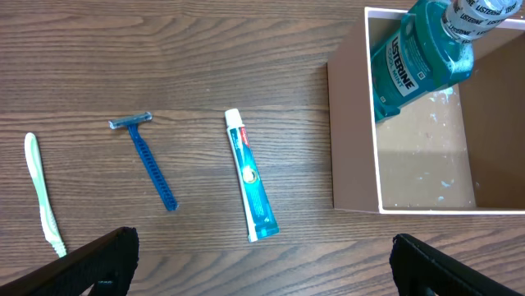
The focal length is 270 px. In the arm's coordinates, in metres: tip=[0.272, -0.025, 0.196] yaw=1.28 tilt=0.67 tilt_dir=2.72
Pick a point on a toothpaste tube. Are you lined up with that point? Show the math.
Toothpaste tube: at (263, 227)
Spot straight below the gripper: (241, 217)
Error right in the picture ≈ 0.024 m
Error up in the picture ≈ -0.010 m
Picture right, in the arm's axes = (cos(yaw), sin(yaw)) = (cos(1.28), sin(1.28)) = (0.287, 0.958)
Picture up, in the arm's axes = (-sin(yaw), cos(yaw)) = (-0.958, 0.287)
Move = error right × picture right + error up × picture up = 0.024 × (0.287, 0.958) + (-0.010) × (-0.958, 0.287) = (0.016, 0.020) m
Target = tip + move = (0.272, -0.025) + (0.016, 0.020) = (0.288, -0.005) m
Length of the move = √(0.016² + 0.020²) = 0.026 m
Lined up (within 0.02 m)? 0.026 ≥ 0.02, so no
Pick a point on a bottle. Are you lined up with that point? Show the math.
Bottle: at (423, 57)
Spot straight below the gripper: (241, 217)
Error right in the picture ≈ 0.140 m
Error up in the picture ≈ 0.132 m
Picture right, in the arm's axes = (cos(yaw), sin(yaw)) = (cos(1.28), sin(1.28)) = (0.287, 0.958)
Picture up, in the arm's axes = (-sin(yaw), cos(yaw)) = (-0.958, 0.287)
Move = error right × picture right + error up × picture up = 0.140 × (0.287, 0.958) + 0.132 × (-0.958, 0.287) = (-0.086, 0.172) m
Target = tip + move = (0.272, -0.025) + (-0.086, 0.172) = (0.186, 0.147) m
Length of the move = √((-0.086)² + 0.172²) = 0.192 m
Lined up (within 0.02 m)? 0.192 ≥ 0.02, so no
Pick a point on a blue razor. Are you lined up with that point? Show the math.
Blue razor: at (130, 122)
Spot straight below the gripper: (241, 217)
Error right in the picture ≈ -0.123 m
Error up in the picture ≈ 0.099 m
Picture right, in the arm's axes = (cos(yaw), sin(yaw)) = (cos(1.28), sin(1.28)) = (0.287, 0.958)
Picture up, in the arm's axes = (-sin(yaw), cos(yaw)) = (-0.958, 0.287)
Move = error right × picture right + error up × picture up = -0.123 × (0.287, 0.958) + 0.099 × (-0.958, 0.287) = (-0.130, -0.089) m
Target = tip + move = (0.272, -0.025) + (-0.130, -0.089) = (0.142, -0.114) m
Length of the move = √((-0.130)² + (-0.089)²) = 0.158 m
Lined up (within 0.02 m)? 0.158 ≥ 0.02, so no
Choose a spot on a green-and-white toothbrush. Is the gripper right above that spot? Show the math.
Green-and-white toothbrush: at (34, 159)
Spot straight below the gripper: (241, 217)
Error right in the picture ≈ -0.219 m
Error up in the picture ≈ 0.056 m
Picture right, in the arm's axes = (cos(yaw), sin(yaw)) = (cos(1.28), sin(1.28)) = (0.287, 0.958)
Picture up, in the arm's axes = (-sin(yaw), cos(yaw)) = (-0.958, 0.287)
Move = error right × picture right + error up × picture up = -0.219 × (0.287, 0.958) + 0.056 × (-0.958, 0.287) = (-0.117, -0.194) m
Target = tip + move = (0.272, -0.025) + (-0.117, -0.194) = (0.155, -0.219) m
Length of the move = √((-0.117)² + (-0.194)²) = 0.227 m
Lined up (within 0.02 m)? 0.227 ≥ 0.02, so no
